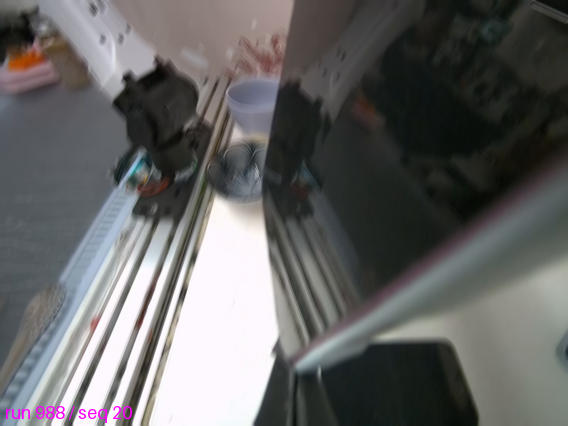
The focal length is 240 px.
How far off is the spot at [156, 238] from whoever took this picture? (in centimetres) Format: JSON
{"answer_cm": 34.7}
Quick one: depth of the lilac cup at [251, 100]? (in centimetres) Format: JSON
{"answer_cm": 46.8}
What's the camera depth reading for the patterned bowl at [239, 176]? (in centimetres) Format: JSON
{"answer_cm": 39.0}
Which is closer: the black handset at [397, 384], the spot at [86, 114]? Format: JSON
{"answer": "black handset at [397, 384]"}
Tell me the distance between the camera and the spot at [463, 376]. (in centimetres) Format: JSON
{"answer_cm": 23.8}
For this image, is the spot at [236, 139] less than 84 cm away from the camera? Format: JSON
{"answer": true}
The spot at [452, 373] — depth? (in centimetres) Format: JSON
{"answer_cm": 24.0}
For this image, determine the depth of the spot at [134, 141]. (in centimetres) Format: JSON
{"answer_cm": 33.5}
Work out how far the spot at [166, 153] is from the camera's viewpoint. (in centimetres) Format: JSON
{"answer_cm": 36.0}
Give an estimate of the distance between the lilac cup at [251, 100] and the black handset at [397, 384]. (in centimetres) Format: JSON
{"answer_cm": 46.8}
